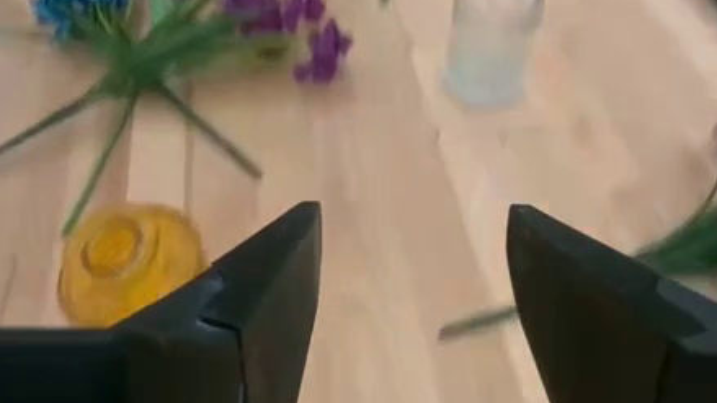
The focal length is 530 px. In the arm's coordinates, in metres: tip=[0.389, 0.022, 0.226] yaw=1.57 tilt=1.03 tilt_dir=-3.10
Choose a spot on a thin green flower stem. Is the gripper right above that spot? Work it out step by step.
Thin green flower stem: pixel (131, 98)
Going straight down, the gripper lands: below the picture
Offset right in the picture ≈ -0.223 m
Offset up in the picture ≈ 0.237 m
Picture right, in the arm's axes = (cos(yaw), sin(yaw)) = (cos(1.57), sin(1.57)) = (0.001, 1.000)
Picture up, in the arm's axes = (-sin(yaw), cos(yaw)) = (-1.000, 0.001)
Move = offset right × picture right + offset up × picture up = -0.223 × (0.001, 1.000) + 0.237 × (-1.000, 0.001) = (-0.237, -0.223) m
Goal = tip + move = (0.389, 0.022) + (-0.237, -0.223) = (0.152, -0.201) m
Distance to move = √((-0.237)² + (-0.223)²) = 0.325 m
Lined up (within 0.02 m)? 0.325 ≥ 0.02, so no
